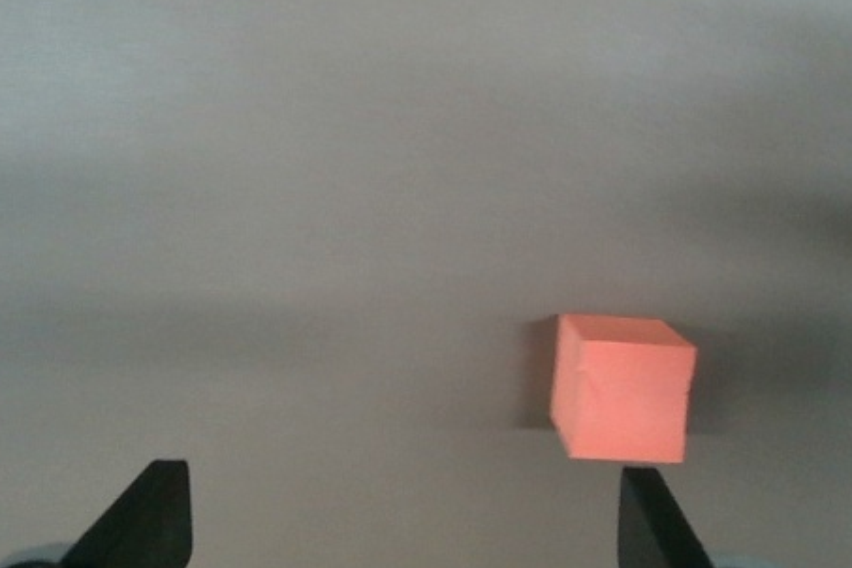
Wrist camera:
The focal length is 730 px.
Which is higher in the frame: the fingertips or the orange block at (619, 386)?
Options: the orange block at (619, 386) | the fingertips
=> the orange block at (619, 386)
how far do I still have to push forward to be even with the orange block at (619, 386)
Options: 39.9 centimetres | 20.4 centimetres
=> 20.4 centimetres
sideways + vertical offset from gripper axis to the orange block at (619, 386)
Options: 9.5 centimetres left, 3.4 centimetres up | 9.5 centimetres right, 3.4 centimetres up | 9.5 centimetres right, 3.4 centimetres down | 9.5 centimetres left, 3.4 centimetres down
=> 9.5 centimetres right, 3.4 centimetres down
